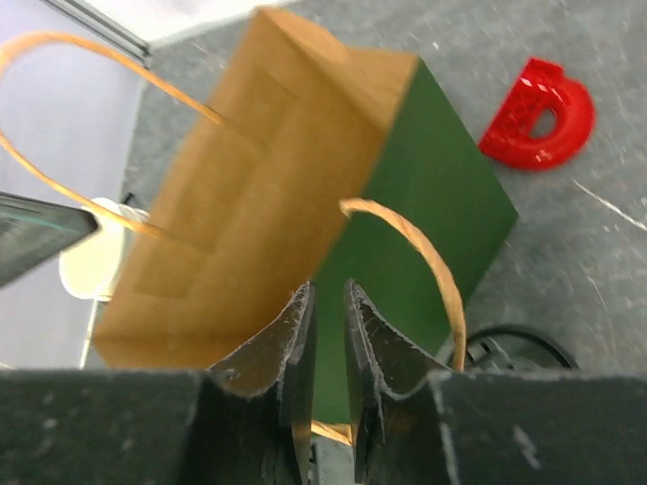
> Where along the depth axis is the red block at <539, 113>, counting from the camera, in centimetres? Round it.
Estimated at 40 cm.
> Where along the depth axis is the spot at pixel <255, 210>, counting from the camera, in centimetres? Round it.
Estimated at 30 cm.
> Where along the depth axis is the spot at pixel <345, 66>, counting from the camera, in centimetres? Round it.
Estimated at 23 cm.
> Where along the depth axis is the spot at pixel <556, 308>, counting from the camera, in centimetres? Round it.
Estimated at 37 cm.
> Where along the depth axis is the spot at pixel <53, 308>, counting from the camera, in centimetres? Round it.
Estimated at 76 cm.
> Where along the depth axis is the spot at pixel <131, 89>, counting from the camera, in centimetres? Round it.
Estimated at 84 cm.
